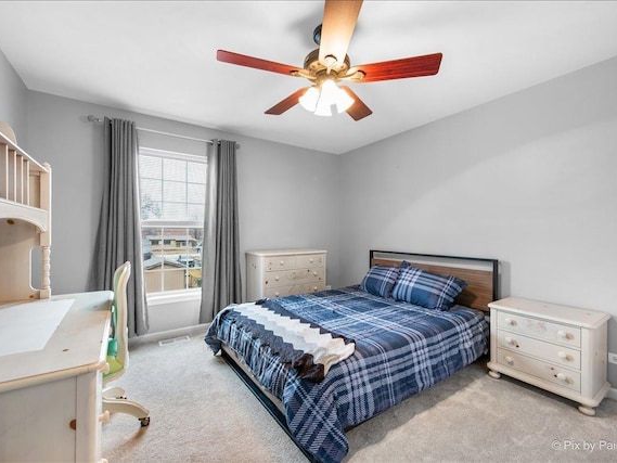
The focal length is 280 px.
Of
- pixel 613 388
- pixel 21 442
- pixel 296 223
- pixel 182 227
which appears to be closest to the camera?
pixel 21 442

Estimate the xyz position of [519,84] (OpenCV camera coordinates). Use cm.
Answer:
(184, -129, 248)

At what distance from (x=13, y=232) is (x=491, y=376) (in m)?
3.63

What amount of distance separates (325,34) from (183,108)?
212cm

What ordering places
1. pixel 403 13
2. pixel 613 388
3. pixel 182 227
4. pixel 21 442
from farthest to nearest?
pixel 182 227 > pixel 613 388 > pixel 403 13 > pixel 21 442

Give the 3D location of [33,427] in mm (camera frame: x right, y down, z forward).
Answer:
(-819, 582, 828)

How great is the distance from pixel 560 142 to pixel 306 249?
300cm

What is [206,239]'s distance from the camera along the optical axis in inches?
135

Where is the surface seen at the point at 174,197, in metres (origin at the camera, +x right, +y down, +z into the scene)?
(-1.63, -0.41, 3.39)

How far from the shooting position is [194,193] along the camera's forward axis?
352 centimetres

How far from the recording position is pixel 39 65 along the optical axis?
219cm

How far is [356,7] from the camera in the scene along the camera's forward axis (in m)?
1.22

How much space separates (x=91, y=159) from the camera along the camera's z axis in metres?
2.85

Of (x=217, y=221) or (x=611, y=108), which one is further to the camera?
(x=217, y=221)

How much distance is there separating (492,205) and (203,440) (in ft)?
10.1

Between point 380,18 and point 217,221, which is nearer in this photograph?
point 380,18

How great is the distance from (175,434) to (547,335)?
268 cm

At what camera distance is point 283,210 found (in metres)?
4.15

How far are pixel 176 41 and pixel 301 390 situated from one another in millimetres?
2390

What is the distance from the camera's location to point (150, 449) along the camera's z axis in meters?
1.63

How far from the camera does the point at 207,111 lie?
3.01 meters

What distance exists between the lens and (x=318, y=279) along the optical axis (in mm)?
3916
